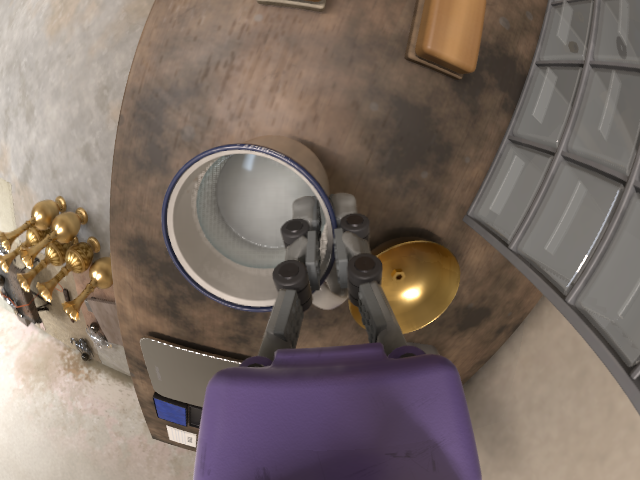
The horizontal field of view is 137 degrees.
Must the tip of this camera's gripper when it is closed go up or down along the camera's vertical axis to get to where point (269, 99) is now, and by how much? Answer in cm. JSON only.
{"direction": "up", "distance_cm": 10.6}

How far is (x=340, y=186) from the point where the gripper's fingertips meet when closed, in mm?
111

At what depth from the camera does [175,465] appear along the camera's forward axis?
1.30 m

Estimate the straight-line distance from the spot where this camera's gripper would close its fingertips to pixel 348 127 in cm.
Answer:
11.9

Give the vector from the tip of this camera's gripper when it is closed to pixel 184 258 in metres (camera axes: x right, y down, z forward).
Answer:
(-0.076, 0.018, 0.001)

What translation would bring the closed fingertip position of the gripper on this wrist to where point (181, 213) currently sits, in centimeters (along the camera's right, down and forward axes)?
(-7.7, -0.6, -0.1)

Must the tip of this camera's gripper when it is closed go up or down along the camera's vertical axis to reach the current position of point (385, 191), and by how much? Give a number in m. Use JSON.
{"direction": "up", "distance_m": 0.037}

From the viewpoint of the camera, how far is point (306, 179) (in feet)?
0.36

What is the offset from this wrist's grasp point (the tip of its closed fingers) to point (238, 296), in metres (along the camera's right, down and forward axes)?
(-0.048, 0.039, 0.013)

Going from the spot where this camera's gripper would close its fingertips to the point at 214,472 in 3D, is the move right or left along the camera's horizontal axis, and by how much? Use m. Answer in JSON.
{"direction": "left", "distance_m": 0.024}

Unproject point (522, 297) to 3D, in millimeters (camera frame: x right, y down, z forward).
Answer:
(314, 89, 326)

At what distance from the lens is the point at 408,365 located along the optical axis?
54 millimetres

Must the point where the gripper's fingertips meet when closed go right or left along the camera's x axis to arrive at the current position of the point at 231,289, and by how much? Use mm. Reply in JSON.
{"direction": "left", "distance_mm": 53}

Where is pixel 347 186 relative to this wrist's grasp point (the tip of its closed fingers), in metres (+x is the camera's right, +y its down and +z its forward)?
(0.022, -0.040, 0.103)

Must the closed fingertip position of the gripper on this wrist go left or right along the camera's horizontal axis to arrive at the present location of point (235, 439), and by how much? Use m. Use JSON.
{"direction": "left", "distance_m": 0.020}

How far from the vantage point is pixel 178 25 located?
15.3 centimetres

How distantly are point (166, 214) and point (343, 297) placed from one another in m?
0.11

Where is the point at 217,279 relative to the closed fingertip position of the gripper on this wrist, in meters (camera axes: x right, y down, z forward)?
(-0.062, 0.031, 0.016)

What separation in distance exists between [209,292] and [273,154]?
0.08 m

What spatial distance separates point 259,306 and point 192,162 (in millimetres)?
82
